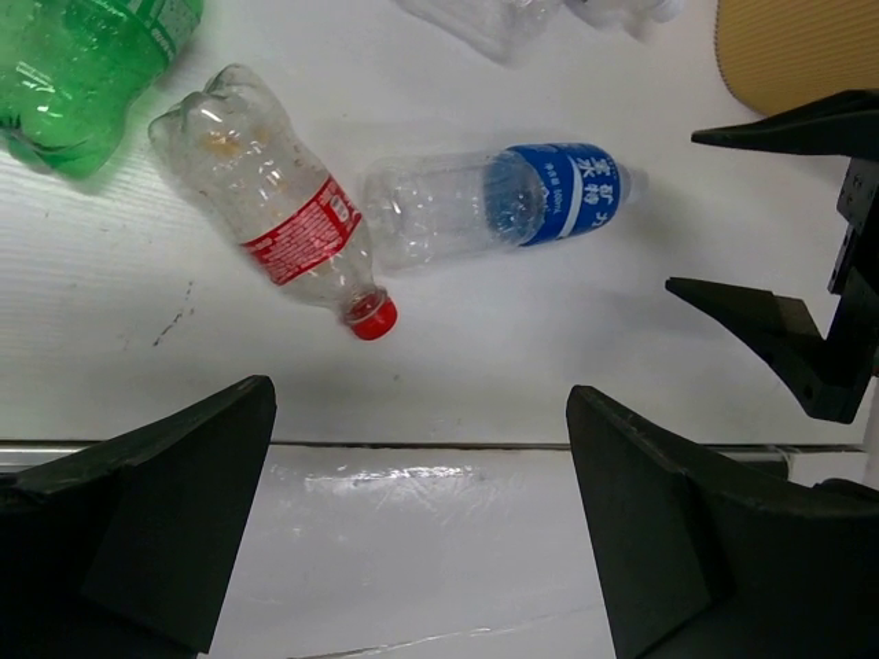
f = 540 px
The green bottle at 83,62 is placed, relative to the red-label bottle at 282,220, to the left in this shot.
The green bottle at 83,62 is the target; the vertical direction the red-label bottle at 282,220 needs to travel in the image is up.
